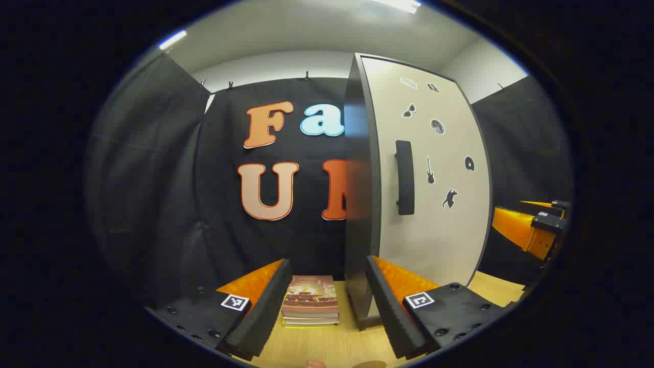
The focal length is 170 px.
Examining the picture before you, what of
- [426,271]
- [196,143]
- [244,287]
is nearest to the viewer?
[244,287]

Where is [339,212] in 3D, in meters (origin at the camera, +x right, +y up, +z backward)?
(0.058, -0.144, -0.738)

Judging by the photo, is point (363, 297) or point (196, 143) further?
point (196, 143)

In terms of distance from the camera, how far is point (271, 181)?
0.76 m

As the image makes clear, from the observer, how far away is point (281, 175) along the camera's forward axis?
0.75 metres

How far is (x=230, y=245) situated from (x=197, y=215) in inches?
10.19

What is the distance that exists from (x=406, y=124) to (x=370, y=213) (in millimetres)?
226

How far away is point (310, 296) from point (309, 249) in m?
0.33

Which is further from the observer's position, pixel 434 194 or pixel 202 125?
pixel 202 125

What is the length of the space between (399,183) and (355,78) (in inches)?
14.42

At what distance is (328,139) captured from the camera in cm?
77.7

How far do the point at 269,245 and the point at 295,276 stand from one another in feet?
0.81

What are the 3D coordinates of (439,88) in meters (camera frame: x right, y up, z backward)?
(0.330, 0.323, -0.302)

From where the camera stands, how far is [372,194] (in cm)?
29.4

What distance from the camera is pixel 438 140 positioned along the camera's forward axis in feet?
0.94

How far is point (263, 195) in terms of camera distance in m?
0.75

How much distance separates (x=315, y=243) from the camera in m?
0.73

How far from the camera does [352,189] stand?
1.626 feet

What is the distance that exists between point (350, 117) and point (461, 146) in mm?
356

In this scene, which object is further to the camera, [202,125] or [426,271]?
[202,125]

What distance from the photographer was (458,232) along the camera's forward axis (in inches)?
10.65

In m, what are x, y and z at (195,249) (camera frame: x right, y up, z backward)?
(-0.677, -0.374, -0.569)

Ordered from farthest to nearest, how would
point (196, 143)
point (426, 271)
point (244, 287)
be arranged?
point (196, 143), point (426, 271), point (244, 287)
